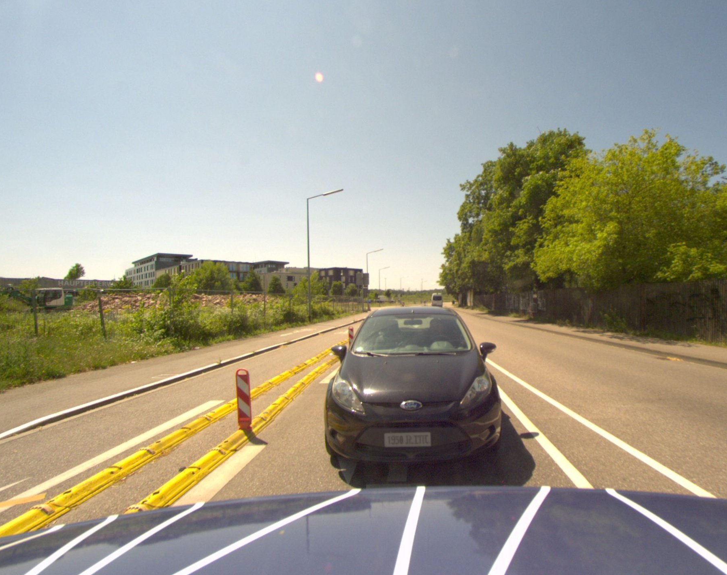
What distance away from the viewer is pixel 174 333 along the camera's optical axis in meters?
13.0

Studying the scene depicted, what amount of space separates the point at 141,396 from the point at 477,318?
25980 mm

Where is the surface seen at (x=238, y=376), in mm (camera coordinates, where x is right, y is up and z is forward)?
(-2765, -2074, 8994)

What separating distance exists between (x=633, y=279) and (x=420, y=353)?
1476 centimetres

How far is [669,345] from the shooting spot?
35.2ft

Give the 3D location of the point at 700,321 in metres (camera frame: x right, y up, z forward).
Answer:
(11.11, -1.11, 10.46)

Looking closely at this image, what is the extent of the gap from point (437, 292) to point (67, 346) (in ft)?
179

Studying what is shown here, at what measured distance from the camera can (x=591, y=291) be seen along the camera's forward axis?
1657 cm

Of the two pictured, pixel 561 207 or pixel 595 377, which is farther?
pixel 561 207

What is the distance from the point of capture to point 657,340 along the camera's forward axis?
38.7ft

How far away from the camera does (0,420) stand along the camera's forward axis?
6.20 meters

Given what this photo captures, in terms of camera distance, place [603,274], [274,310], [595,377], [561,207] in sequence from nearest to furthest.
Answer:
[595,377]
[603,274]
[561,207]
[274,310]

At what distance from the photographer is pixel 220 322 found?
15.9 meters

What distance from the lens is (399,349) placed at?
17.4 ft

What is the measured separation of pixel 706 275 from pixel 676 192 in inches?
232

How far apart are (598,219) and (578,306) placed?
21.0ft

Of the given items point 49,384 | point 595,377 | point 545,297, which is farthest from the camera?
point 545,297

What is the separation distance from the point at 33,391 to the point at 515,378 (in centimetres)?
934

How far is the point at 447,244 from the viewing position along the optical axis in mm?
63004

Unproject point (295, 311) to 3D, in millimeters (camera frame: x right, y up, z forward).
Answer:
(-3998, -1519, 24189)

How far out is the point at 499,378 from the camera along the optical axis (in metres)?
7.17

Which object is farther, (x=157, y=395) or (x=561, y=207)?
(x=561, y=207)

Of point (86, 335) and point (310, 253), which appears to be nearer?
point (86, 335)
